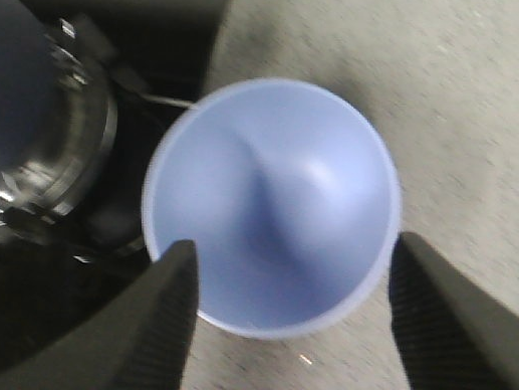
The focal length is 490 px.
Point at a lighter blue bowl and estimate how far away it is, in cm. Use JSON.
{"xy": [272, 174], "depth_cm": 35.4}
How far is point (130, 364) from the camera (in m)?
0.070
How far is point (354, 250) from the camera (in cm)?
29.9
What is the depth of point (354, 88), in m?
0.382
